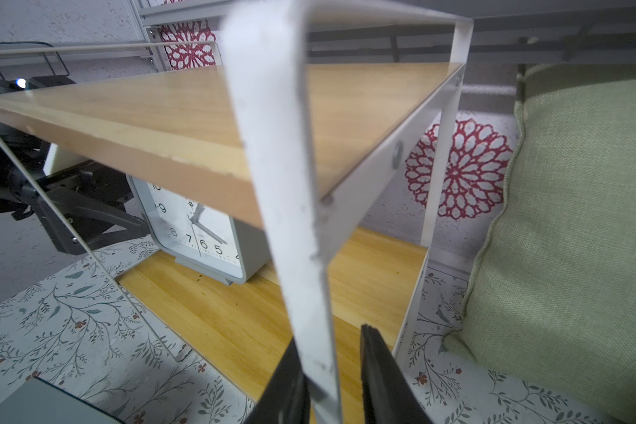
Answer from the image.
Prompt: I need the distance from the fingertips to the grey rounded-rectangular clock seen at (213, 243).
[1] 9.7 centimeters
[2] 2.6 centimeters
[3] 5.0 centimeters
[4] 18.8 centimeters
Response: 4

